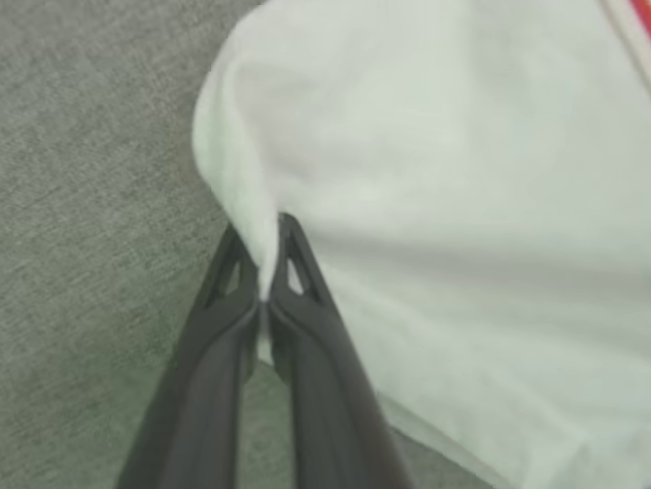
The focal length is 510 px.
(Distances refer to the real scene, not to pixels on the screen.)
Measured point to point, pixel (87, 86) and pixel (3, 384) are 2.9 in apart.
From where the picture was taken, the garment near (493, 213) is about 4.4 in away.
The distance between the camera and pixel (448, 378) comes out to 4.7 in.
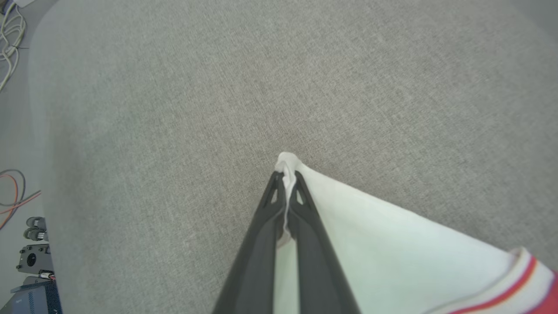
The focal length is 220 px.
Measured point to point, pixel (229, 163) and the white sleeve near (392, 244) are 4.6 in apart.
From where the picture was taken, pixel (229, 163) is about 6.1 in away.
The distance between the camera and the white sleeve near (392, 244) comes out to 4.9 in.
